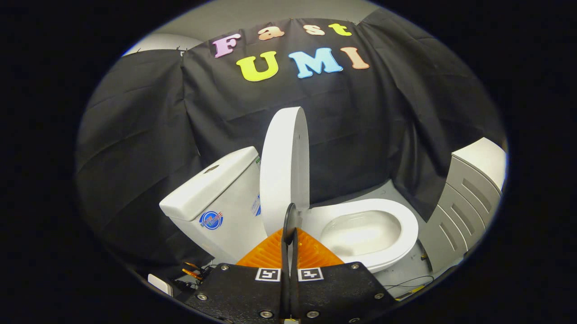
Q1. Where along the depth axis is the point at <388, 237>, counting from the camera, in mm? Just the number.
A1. 289

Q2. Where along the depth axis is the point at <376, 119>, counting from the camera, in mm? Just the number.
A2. 929

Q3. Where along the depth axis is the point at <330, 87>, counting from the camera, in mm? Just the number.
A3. 862

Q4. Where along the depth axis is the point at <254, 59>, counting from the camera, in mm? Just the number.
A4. 769

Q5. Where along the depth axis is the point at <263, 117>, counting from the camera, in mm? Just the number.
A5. 932

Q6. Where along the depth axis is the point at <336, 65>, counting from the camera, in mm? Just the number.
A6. 785

